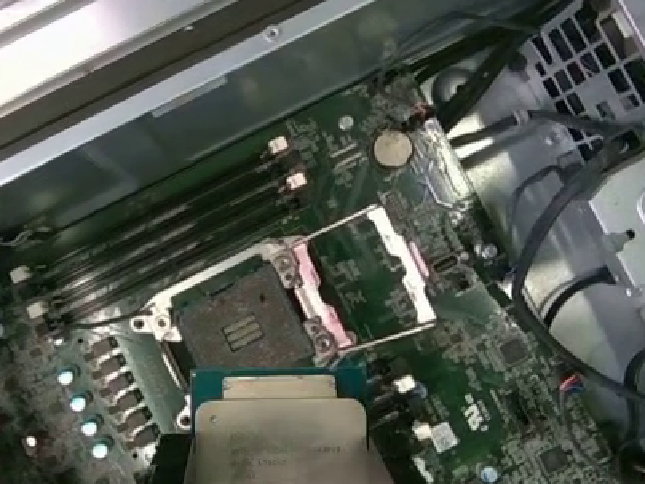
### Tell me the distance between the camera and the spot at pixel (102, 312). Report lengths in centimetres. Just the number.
32.4

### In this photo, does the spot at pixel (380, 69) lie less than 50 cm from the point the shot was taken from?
yes

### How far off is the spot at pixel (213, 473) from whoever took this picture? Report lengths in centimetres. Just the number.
15.5

